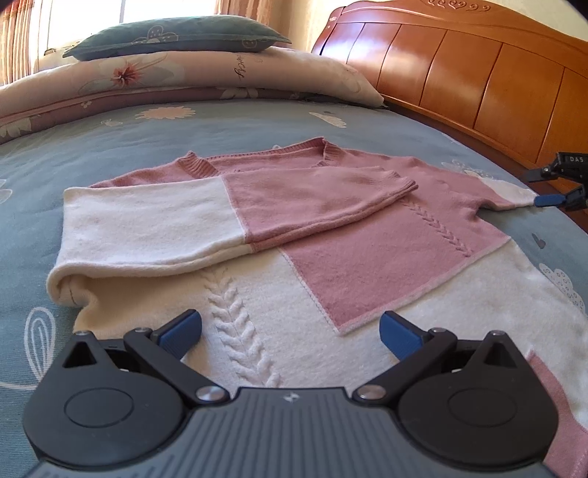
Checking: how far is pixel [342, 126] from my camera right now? 571 mm
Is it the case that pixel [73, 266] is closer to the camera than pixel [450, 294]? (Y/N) Y
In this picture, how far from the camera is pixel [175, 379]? 66 mm
